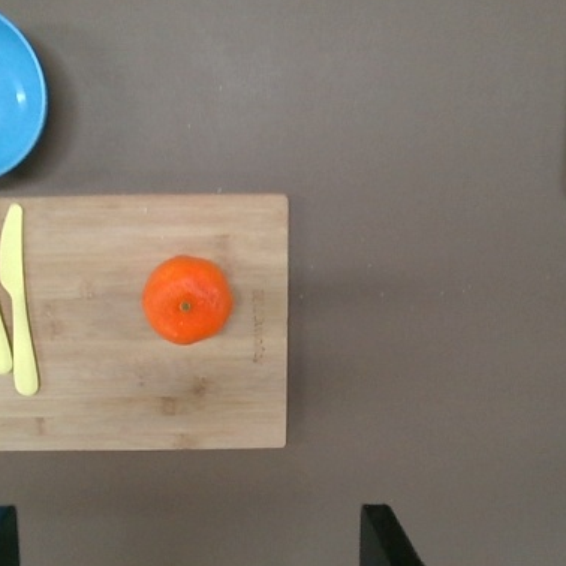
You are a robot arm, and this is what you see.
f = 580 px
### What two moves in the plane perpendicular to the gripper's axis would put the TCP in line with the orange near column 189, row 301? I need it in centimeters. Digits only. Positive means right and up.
-2.1, 3.3

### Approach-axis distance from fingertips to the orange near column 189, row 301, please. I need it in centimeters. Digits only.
30.4

